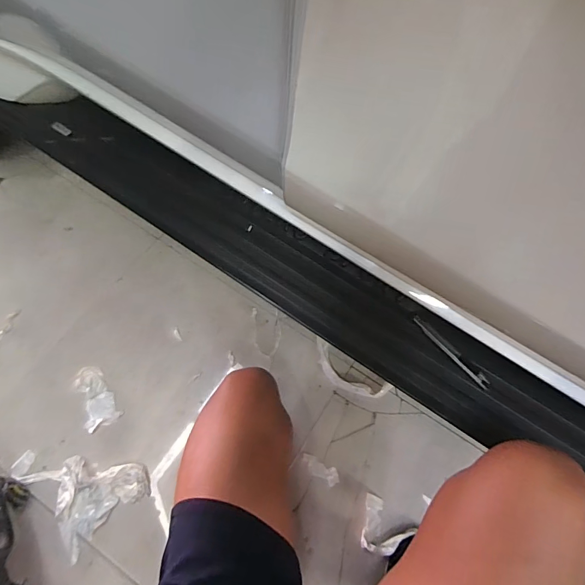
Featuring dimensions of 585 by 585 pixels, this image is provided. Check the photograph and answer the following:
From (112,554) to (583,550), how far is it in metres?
0.799

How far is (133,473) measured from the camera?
80.8 centimetres

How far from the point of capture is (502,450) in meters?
0.437

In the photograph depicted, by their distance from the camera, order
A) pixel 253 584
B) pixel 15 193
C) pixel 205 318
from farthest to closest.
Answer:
pixel 15 193 → pixel 205 318 → pixel 253 584

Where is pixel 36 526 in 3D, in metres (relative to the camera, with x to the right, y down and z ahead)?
(-0.516, 0.471, 0.785)

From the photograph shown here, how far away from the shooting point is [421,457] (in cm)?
87.0

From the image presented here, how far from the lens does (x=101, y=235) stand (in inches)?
41.29

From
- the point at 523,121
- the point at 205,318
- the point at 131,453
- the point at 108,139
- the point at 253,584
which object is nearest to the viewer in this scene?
the point at 523,121

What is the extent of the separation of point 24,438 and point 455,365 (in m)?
0.880

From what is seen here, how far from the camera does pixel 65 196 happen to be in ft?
3.529

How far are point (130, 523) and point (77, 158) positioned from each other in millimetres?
712

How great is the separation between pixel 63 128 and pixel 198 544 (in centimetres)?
68.8

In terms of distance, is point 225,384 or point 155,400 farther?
point 155,400

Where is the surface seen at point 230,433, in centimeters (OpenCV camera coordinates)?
(-9.8, 22.0, 61.0)

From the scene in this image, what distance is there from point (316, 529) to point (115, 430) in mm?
481

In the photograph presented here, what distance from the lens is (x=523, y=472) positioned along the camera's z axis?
1.329 ft

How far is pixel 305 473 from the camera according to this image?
83.7 centimetres

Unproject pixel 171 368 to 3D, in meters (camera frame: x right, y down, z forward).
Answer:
(-0.283, 0.178, 0.909)

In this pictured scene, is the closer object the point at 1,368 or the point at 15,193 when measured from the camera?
the point at 1,368

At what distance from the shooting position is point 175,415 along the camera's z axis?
87.5cm

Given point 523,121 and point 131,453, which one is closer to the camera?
point 523,121

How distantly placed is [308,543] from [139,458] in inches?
15.66

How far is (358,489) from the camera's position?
33.34 inches
